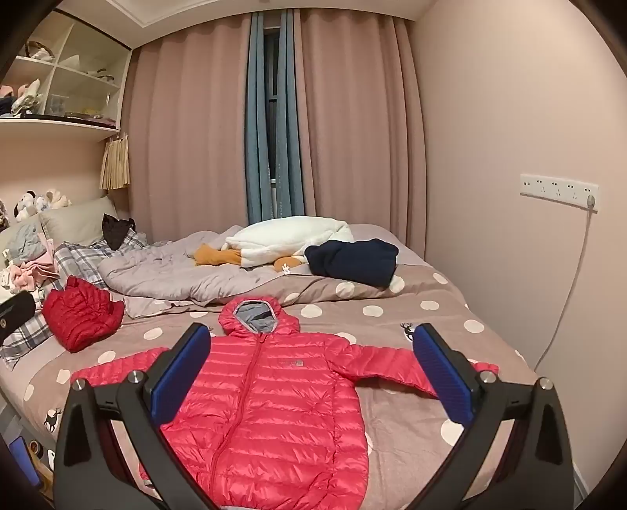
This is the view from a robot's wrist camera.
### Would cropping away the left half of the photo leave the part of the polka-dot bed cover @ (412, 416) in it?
yes

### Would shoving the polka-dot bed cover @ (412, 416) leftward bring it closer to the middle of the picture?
yes

